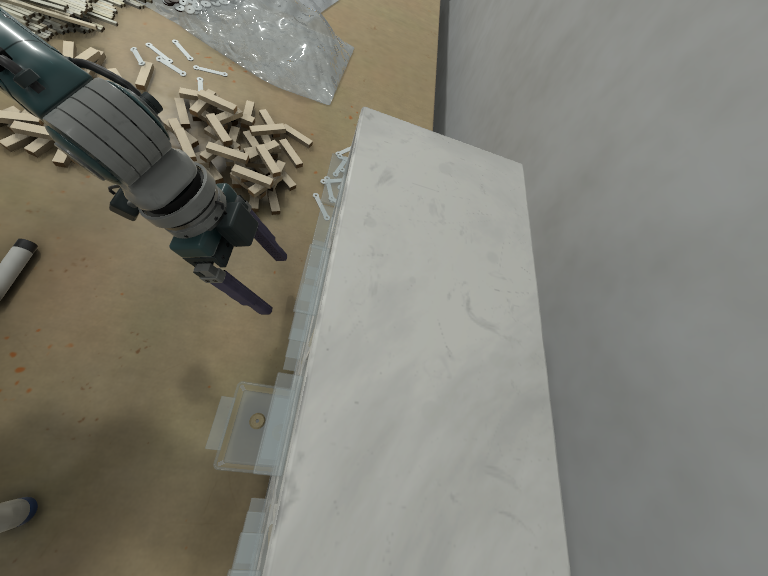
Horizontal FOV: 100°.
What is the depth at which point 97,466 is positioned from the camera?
0.36m

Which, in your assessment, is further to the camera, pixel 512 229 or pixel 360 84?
pixel 360 84

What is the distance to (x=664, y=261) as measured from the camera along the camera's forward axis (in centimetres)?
27.3

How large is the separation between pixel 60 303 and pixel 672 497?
64.6cm

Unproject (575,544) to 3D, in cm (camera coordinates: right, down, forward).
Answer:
(17.1, 22.9, 29.1)

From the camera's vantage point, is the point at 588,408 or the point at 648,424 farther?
the point at 588,408

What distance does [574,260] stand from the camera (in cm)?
36.7

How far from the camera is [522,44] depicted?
608mm

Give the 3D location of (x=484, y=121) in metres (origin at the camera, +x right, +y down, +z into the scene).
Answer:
(0.214, -0.355, 0.694)

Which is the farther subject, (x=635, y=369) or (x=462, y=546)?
(x=635, y=369)

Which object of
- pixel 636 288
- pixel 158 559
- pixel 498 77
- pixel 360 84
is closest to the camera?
pixel 636 288

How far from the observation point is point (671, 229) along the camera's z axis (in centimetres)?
27.4

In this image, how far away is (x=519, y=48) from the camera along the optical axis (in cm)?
61.6

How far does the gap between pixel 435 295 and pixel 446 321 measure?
19mm

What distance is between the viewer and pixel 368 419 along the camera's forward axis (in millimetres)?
174

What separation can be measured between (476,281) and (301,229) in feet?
1.28

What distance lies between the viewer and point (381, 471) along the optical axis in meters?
0.17

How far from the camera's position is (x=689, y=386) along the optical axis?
0.24m

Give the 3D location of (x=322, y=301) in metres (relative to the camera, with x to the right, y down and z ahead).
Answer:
(-0.037, 0.008, 0.193)

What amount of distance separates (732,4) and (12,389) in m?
0.79

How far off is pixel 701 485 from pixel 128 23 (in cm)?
102.2

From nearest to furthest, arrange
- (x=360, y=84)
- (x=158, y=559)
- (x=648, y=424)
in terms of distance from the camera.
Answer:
(x=648, y=424), (x=158, y=559), (x=360, y=84)

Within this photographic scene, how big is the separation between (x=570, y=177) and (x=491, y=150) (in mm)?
262
